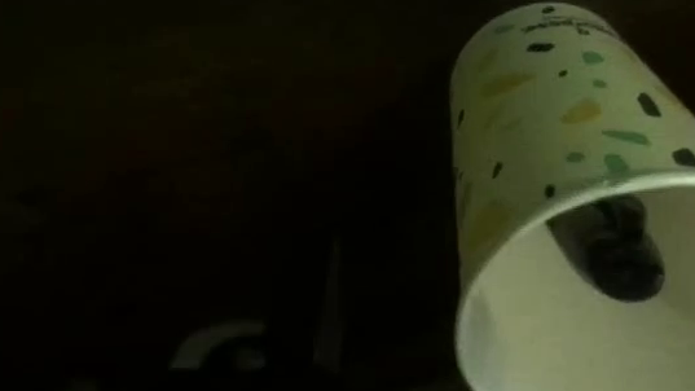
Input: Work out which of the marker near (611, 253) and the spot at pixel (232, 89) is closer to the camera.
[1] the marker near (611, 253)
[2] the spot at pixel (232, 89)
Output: [1] the marker near (611, 253)
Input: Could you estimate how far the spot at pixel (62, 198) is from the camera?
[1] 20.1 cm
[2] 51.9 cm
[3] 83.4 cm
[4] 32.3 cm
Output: [4] 32.3 cm
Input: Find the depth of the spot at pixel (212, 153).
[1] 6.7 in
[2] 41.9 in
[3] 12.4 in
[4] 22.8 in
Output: [3] 12.4 in
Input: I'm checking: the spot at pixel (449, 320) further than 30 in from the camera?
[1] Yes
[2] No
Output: [2] No
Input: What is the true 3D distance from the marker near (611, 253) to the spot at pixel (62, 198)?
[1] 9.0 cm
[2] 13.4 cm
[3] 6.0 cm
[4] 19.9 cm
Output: [4] 19.9 cm
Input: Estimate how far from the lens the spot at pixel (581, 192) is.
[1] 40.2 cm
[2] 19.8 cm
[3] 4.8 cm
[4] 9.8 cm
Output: [2] 19.8 cm
